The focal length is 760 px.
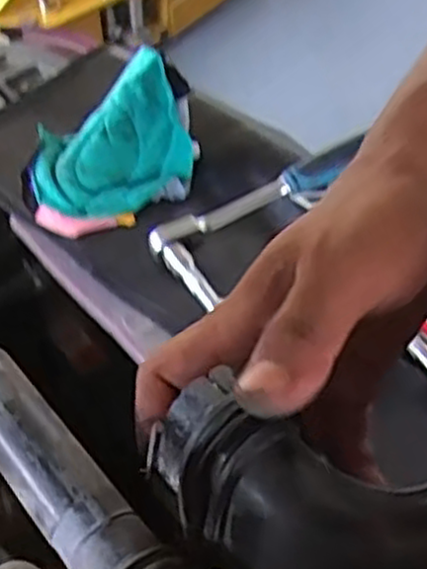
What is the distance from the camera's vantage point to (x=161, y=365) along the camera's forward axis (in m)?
0.30

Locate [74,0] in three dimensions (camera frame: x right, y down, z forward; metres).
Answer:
(-0.334, -0.686, 1.770)

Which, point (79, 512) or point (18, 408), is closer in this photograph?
point (79, 512)

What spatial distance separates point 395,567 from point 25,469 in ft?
0.41

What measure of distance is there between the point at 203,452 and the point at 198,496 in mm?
16

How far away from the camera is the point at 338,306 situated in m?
0.25

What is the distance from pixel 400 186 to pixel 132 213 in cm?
31.0

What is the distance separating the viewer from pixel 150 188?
572 millimetres

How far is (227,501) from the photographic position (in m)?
0.24

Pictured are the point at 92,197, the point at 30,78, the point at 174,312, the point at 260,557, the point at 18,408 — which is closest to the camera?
the point at 260,557

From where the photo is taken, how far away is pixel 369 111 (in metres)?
2.50

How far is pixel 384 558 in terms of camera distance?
22.8 centimetres

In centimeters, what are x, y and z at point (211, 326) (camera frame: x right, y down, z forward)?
(-0.1, 1.6, 29.1)

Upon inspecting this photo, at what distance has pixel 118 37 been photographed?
1885 mm

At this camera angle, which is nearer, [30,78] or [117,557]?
[117,557]

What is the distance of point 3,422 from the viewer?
0.915ft

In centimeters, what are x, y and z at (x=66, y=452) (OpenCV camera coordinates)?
(-5.3, 6.0, 27.1)

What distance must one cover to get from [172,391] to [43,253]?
0.28 metres

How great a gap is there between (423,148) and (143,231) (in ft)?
0.98

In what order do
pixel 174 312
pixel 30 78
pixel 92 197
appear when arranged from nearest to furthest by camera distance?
pixel 174 312
pixel 92 197
pixel 30 78

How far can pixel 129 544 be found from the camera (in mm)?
245

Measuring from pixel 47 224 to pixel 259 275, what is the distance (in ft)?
1.01
